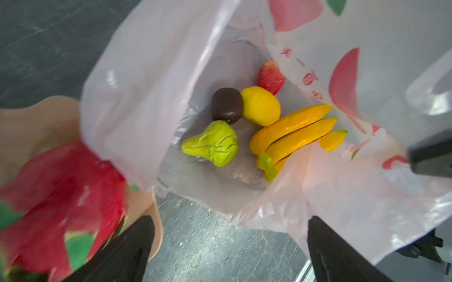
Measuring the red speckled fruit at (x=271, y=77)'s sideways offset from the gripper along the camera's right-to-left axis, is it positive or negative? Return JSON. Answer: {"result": "negative"}
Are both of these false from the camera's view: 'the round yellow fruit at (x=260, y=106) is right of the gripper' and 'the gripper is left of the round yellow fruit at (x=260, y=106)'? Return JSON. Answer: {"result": "no"}
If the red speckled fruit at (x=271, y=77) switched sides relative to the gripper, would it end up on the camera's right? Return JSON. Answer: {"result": "no"}
